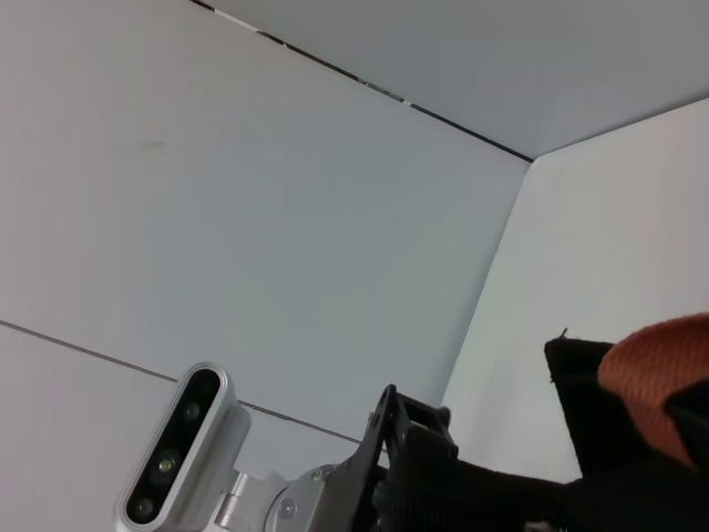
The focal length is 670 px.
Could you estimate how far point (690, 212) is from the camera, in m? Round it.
0.51 m
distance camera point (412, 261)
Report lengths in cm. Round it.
81 cm
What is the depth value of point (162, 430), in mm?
295 mm
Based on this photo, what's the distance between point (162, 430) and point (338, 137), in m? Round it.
0.54 m
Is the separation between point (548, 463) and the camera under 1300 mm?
yes
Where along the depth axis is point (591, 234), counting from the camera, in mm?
633 mm
